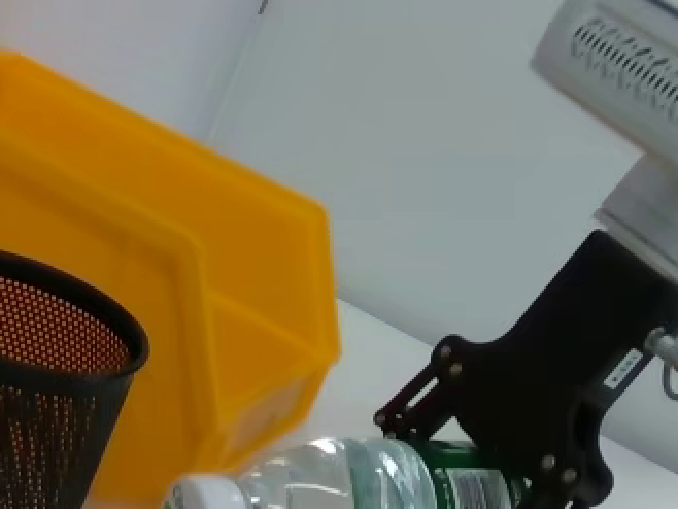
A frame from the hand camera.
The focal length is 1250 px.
> The surface at (x=489, y=95) vs the surface at (x=621, y=3): is the first one farther from the camera?
yes
> Tell me by how much the surface at (x=244, y=89) is farther from the camera than the surface at (x=134, y=36).
17 cm
> Could you figure out which of the surface at (x=283, y=250) and the surface at (x=334, y=479) is farther away?
the surface at (x=283, y=250)
> At what distance from the camera does the surface at (x=462, y=444) appear?
50 cm
